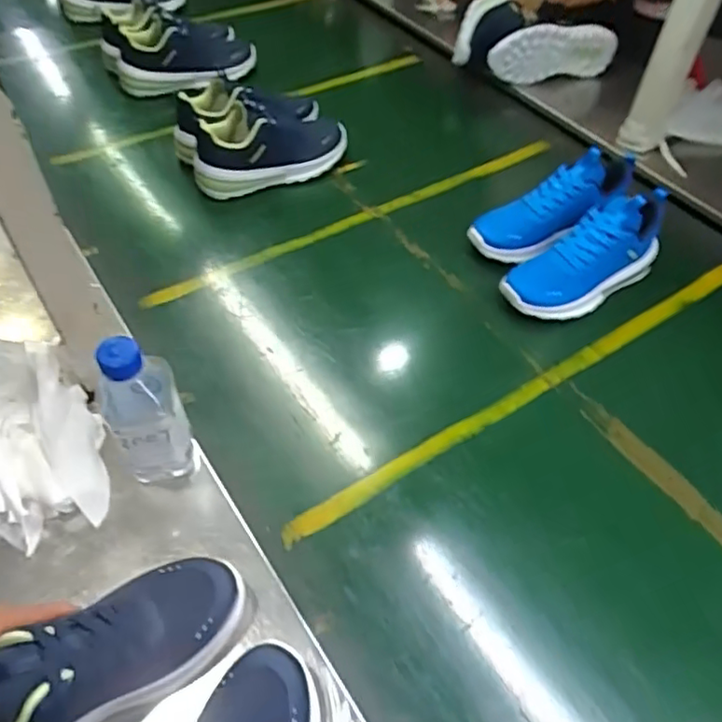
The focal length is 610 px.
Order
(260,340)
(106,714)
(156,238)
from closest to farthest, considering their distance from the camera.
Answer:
(106,714) < (260,340) < (156,238)

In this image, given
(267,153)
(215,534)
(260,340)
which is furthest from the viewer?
(267,153)

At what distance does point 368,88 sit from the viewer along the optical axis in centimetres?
107.8

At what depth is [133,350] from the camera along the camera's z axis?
0.46 m

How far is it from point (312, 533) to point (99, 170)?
0.66 m

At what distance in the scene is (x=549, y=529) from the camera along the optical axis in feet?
1.88

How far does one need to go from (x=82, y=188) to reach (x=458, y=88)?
2.202 feet

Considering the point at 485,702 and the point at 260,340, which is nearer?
the point at 485,702

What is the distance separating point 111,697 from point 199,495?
0.18m

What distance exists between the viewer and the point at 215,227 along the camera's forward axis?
0.97 meters

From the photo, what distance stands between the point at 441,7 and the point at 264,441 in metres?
0.91

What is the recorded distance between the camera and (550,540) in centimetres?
56.9

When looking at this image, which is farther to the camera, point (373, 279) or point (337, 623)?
point (373, 279)

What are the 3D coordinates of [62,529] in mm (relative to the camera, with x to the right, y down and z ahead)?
(-267, 151, 547)

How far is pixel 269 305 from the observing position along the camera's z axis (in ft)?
2.41

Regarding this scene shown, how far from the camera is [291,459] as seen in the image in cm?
64.4

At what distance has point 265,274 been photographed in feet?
2.51

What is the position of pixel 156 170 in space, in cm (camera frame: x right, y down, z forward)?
(-32.1, -29.9, 95.9)

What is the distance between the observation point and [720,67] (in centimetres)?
114.3

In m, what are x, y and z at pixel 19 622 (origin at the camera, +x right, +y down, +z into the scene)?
(-0.228, 0.175, 0.408)

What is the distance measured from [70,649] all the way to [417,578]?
11.22 inches

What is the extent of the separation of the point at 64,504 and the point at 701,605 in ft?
1.88
